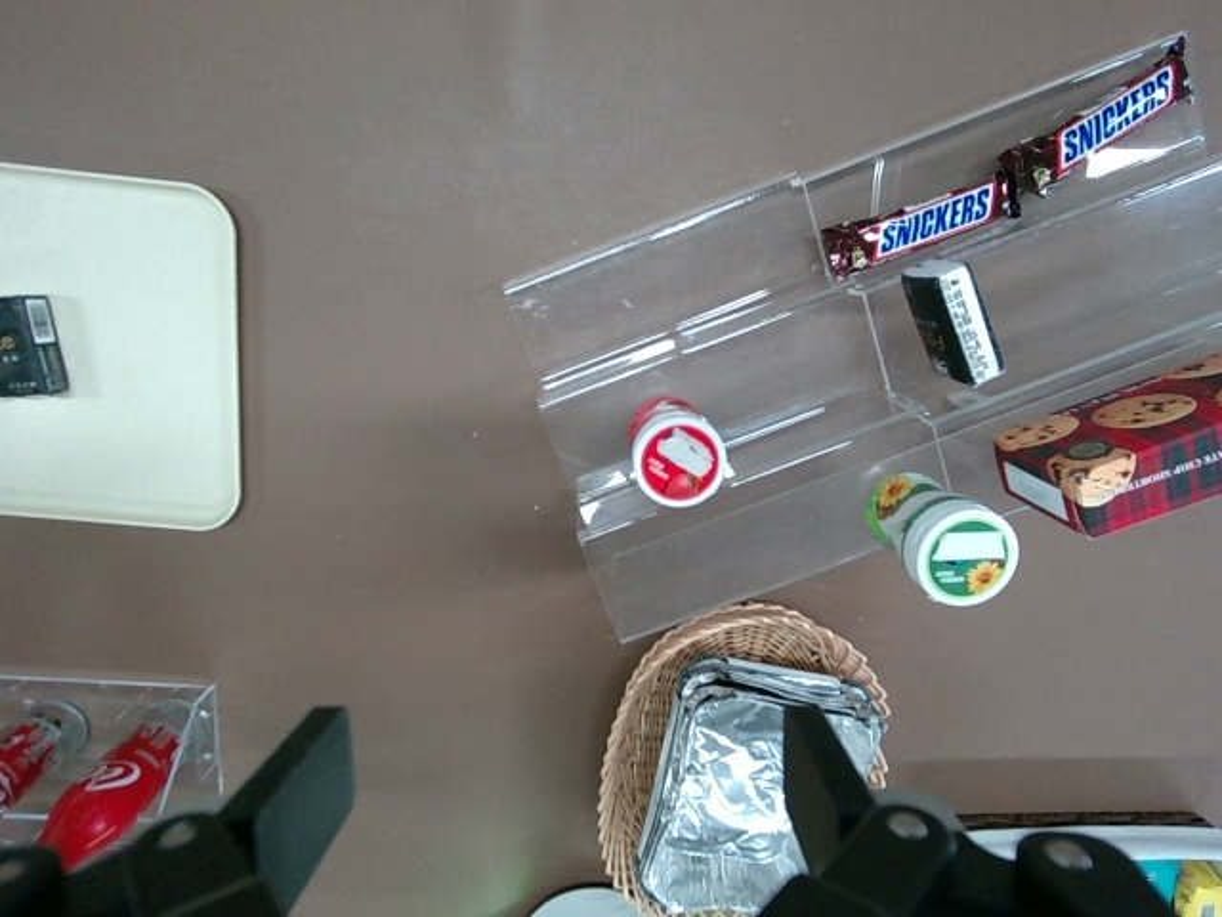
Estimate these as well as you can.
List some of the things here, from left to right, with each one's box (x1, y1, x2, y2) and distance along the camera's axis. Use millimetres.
- clear plastic tray: [506, 38, 1222, 640], 575 mm
- wicker basket: [598, 602, 890, 917], 606 mm
- white jar red lid: [628, 397, 727, 508], 408 mm
- silver foil package: [638, 659, 886, 913], 562 mm
- chocolate bar: [821, 172, 1018, 281], 500 mm
- white jar green lid: [867, 474, 1020, 608], 366 mm
- small black box: [901, 260, 1004, 386], 436 mm

